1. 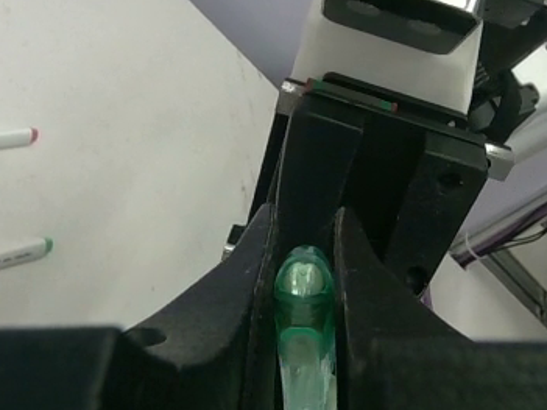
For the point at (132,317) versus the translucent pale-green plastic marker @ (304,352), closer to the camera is the translucent pale-green plastic marker @ (304,352).
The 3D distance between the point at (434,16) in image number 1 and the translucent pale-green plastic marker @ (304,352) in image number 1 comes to 0.09 meters.
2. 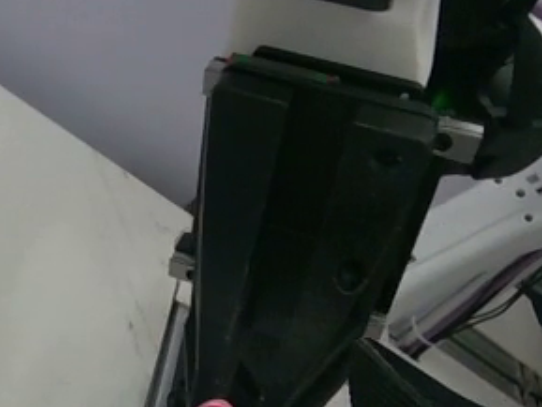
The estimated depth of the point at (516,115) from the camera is 0.31 meters.
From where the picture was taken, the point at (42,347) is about 0.52 meters away.
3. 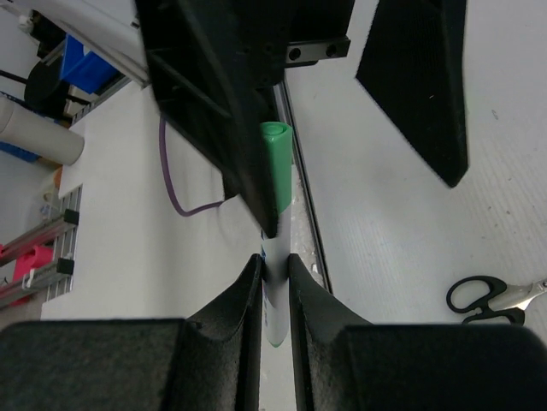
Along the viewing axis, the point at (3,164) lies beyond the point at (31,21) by 0.96 meters.
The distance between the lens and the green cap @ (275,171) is 0.11 meters.
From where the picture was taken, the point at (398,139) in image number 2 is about 0.20 meters away.
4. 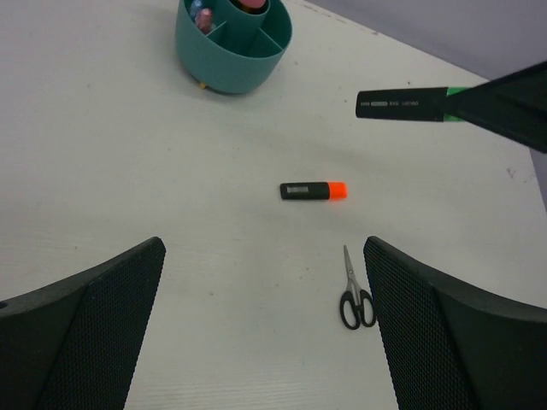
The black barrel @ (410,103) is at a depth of 0.27 meters.
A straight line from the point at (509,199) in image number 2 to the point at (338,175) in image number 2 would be 0.36 meters long.
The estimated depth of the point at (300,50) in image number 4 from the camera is 0.58 meters.
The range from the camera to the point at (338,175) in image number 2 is 0.20 meters.
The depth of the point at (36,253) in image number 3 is 0.72 meters.
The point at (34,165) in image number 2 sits 0.67 meters from the camera.
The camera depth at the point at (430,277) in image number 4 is 0.10 meters.
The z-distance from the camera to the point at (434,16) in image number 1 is 0.15 meters.
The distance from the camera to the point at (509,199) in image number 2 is 0.53 meters.
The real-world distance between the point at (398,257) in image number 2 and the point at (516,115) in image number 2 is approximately 0.12 meters.
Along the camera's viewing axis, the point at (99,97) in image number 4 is 0.41 meters out.
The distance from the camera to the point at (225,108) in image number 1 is 0.69 meters.
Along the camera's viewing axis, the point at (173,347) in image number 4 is 0.36 meters out.
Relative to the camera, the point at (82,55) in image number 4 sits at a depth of 0.42 meters.
